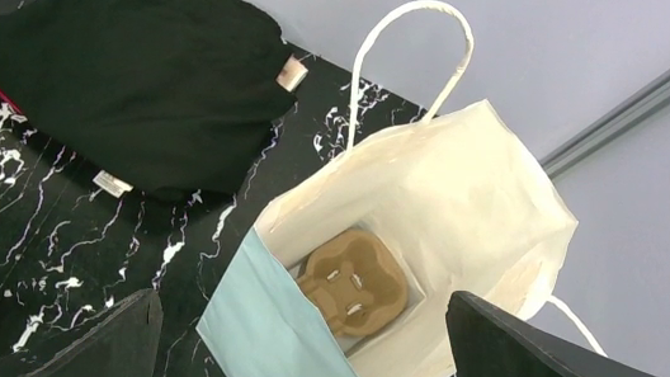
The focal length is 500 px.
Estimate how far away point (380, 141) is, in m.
0.328
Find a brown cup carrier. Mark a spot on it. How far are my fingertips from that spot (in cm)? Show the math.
Where the fingertips would meet: at (302, 301), depth ≈ 14.9 cm
Brown cup carrier: at (352, 282), depth ≈ 55.8 cm
Forward = object depth - fingertip depth = 55.8 - 14.9 = 40.9 cm
Right of the fingertips ≈ 5.1 cm
Down from the fingertips ≈ 3.2 cm
Straight-line distance = sqrt(forward^2 + right^2 + down^2) = sqrt(40.9^2 + 5.1^2 + 3.2^2) = 41.3 cm
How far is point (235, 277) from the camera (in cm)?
32.8
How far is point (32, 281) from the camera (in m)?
0.471
